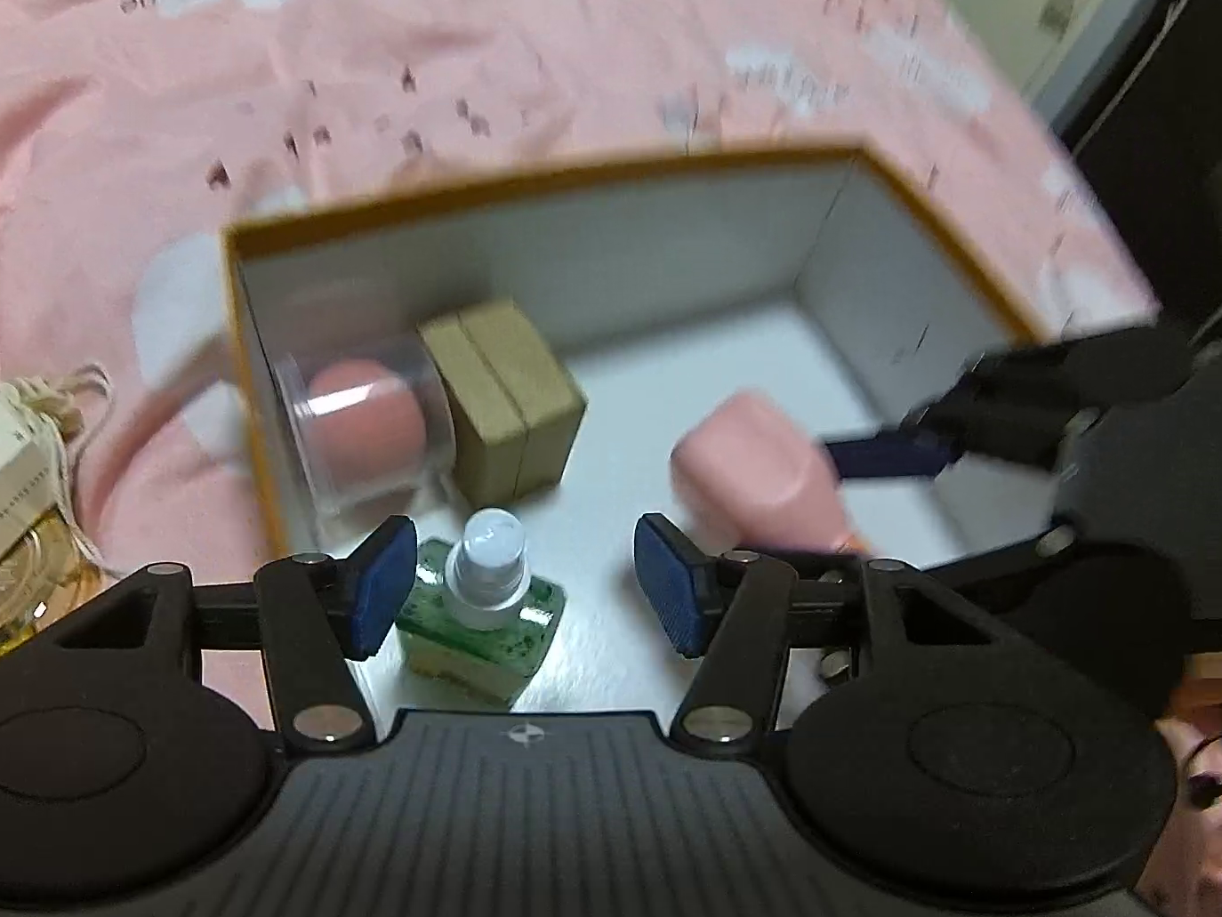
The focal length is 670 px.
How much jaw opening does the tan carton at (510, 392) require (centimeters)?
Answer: Probably around 4.7 cm.
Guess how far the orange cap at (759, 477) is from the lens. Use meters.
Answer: The orange cap at (759, 477) sits about 0.194 m away.
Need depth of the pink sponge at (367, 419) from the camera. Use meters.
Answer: It's 0.240 m away.
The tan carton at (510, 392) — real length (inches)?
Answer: About 3.2 in, I think.
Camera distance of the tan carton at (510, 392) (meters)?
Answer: 0.241 m from the camera.
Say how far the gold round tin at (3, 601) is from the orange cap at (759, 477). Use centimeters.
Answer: Estimated: 26.0 cm.
